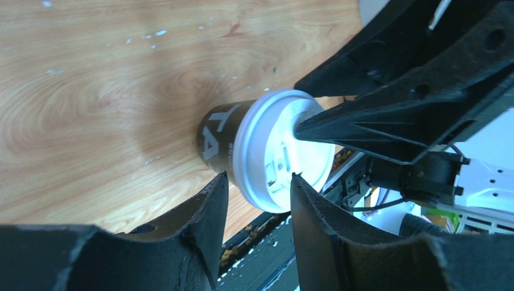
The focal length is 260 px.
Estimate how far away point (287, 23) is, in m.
0.303
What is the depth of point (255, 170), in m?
0.160
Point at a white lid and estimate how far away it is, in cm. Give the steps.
Location: (272, 156)
Endpoints: (276, 212), (292, 89)
Span in pixels = √((292 - 276)² + (212 - 89)²) = 124 px
Actual span ≈ 8.3 cm
Distance from the camera = focal length · actual span / span in pixels = 260 · 8.3 / 124 = 17.4 cm
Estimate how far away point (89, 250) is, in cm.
3.2
